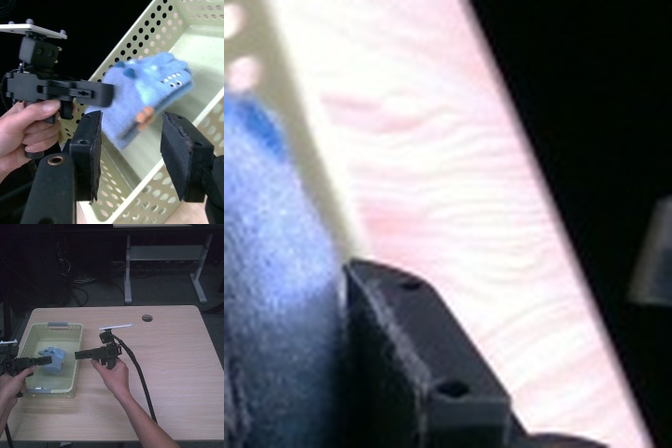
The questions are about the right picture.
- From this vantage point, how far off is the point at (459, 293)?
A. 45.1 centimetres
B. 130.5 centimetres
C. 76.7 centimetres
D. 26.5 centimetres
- A
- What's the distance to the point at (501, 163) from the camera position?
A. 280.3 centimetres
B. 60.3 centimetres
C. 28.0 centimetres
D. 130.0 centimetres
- B
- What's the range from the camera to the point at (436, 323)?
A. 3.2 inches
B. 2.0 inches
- A
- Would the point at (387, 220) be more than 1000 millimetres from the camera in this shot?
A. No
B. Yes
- A
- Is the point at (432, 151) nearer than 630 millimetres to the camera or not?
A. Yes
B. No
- A
